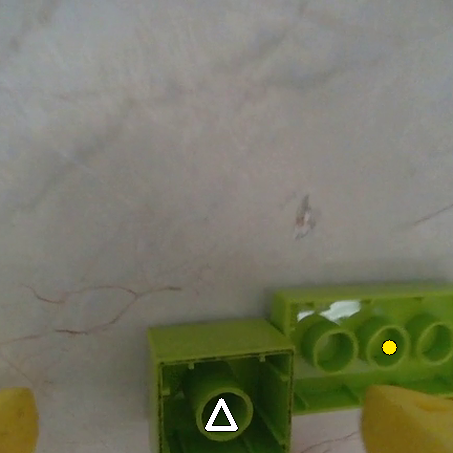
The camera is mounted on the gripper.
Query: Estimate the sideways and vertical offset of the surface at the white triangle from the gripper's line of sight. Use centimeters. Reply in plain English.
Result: The move is 0.6 cm to the right and 0.6 cm down.
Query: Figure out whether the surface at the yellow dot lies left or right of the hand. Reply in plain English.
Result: Right for the surface at the yellow dot.
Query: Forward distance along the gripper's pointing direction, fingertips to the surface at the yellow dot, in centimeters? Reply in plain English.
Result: Roughly 2.3 cm ahead of the tips.
